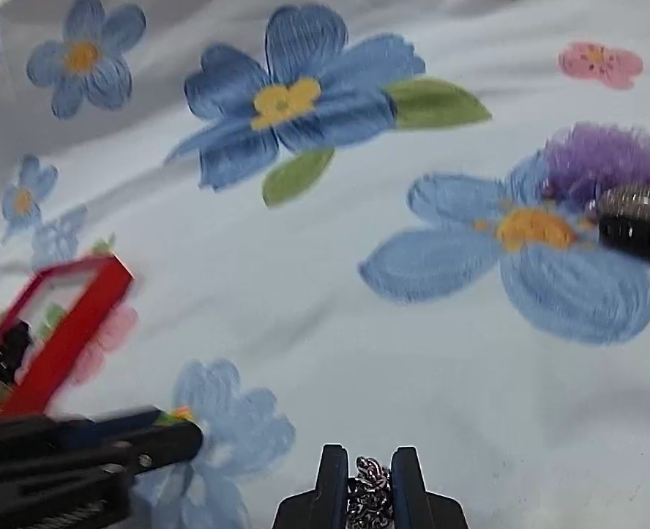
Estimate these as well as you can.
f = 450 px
Check the photo: how much farther is point (279, 146) than point (233, 466) in m?
Answer:
approximately 0.217 m
Can you tell if point (151, 376) is more than 0.6 m away from the camera? Return a boolean.
Answer:
false
How much distance separates the camera from point (549, 434) in m?
Answer:
approximately 0.137 m
Does the camera see point (95, 288) from a shorter distance than point (455, 300)? Return a boolean.
Answer:
false
Give me the range from the camera to point (491, 304). Use m.
Answer:
approximately 0.183 m
Taking depth into account, what's the distance between point (151, 376) and point (279, 146) in m?
Answer:
approximately 0.236 m
In three-dimensional space, how far apart are point (549, 434) and point (455, 300) in m?
Answer:
approximately 0.075 m
